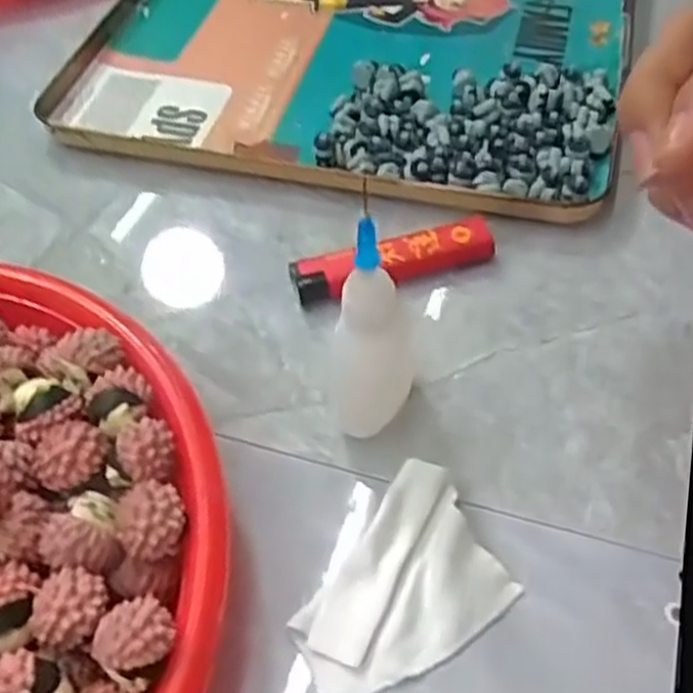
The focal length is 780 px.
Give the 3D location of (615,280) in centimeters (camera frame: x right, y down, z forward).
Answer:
(10.3, -2.5, 29.3)

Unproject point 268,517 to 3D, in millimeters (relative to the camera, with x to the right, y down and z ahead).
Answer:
(-24, 53, 246)

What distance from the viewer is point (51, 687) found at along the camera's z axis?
0.629 feet

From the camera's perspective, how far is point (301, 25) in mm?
403

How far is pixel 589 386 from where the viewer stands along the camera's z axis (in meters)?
0.267

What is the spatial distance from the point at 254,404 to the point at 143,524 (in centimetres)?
7.2

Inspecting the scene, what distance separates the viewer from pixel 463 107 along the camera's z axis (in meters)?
0.338

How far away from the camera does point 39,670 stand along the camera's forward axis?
0.193 m

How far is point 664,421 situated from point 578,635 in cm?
7.9

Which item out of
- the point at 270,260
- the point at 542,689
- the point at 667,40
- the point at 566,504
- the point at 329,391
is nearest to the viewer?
the point at 667,40

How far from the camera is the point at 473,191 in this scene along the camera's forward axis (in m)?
0.307

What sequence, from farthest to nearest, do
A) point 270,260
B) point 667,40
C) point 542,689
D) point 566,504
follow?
point 270,260
point 566,504
point 542,689
point 667,40

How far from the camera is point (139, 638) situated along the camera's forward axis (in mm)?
189

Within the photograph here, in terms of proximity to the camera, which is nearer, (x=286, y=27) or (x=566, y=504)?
(x=566, y=504)

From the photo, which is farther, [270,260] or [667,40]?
[270,260]

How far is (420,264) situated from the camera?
0.294 meters

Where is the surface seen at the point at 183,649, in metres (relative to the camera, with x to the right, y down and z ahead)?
(-0.040, 0.075, 0.196)

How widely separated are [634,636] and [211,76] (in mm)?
306

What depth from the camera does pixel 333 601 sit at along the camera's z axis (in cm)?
22.6

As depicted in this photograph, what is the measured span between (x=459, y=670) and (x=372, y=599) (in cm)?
3.0

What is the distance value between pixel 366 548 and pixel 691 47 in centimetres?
16.1

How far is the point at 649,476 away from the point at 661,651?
5.3 centimetres
